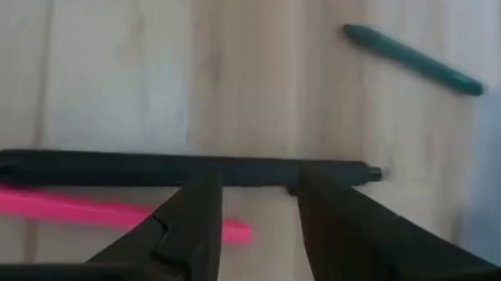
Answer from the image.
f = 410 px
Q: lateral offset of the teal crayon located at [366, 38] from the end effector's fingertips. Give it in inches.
1.9 in to the right
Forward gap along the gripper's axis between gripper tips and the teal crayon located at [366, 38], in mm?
about 70 mm
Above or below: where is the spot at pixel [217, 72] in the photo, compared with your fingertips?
above
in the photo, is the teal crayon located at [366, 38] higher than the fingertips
yes
